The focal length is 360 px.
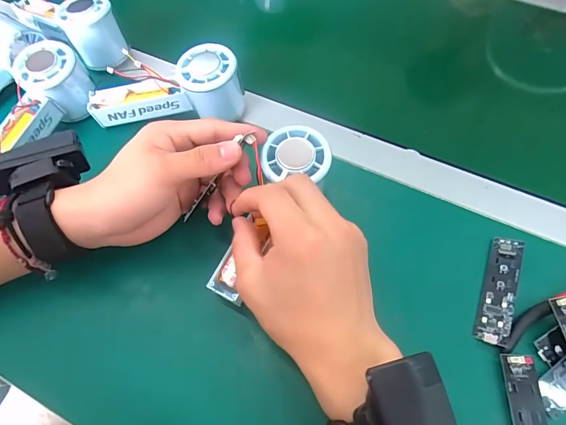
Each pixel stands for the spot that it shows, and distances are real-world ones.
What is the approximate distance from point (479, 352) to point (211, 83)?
1.036 feet

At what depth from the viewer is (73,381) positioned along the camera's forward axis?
0.897 feet

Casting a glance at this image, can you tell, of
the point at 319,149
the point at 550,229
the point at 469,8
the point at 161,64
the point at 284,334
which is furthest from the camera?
the point at 469,8

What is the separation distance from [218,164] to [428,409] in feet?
0.633

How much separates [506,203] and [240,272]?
0.888 feet

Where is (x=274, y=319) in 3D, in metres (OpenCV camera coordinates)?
(-0.005, 0.066, 0.223)

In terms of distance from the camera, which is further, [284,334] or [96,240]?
[96,240]

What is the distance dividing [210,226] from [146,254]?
0.058 m

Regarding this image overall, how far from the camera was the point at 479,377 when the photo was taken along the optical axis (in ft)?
0.895

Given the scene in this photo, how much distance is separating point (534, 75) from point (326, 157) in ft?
1.792

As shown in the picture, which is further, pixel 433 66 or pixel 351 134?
pixel 433 66

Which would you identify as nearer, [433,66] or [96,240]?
[96,240]

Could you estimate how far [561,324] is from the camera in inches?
10.55

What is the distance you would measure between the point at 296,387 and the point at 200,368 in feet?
0.242

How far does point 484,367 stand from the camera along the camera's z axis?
0.896 feet

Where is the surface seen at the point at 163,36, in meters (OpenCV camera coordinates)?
(-0.410, -0.605, 1.246)

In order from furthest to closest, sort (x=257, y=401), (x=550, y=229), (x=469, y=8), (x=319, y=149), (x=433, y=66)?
(x=433, y=66)
(x=469, y=8)
(x=550, y=229)
(x=319, y=149)
(x=257, y=401)

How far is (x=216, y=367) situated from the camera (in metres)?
0.277

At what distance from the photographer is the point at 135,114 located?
0.366 meters

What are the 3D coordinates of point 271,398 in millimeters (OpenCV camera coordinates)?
(-8, 136, 266)

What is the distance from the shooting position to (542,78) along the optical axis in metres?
0.607

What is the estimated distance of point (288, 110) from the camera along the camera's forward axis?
1.306 ft

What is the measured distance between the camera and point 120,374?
276mm
